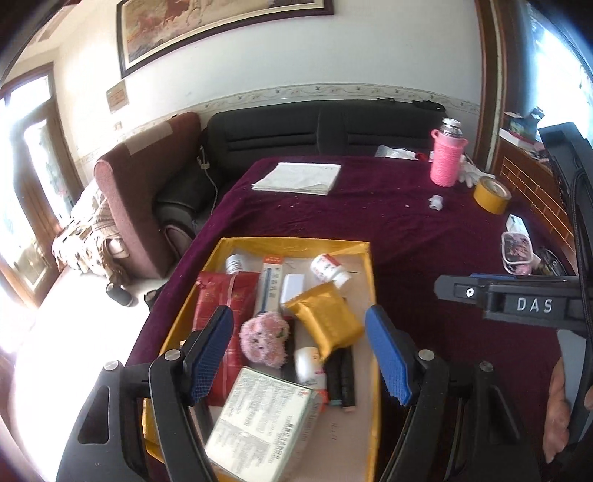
In this image, the depth of the printed box at 259,419 is roughly 13.9 cm.
The breadth of the pink plush toy is about 4.7 cm.
Comparing how far the black sofa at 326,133 and the white pill bottle at 330,268 are from the camera, the nearer is the white pill bottle.
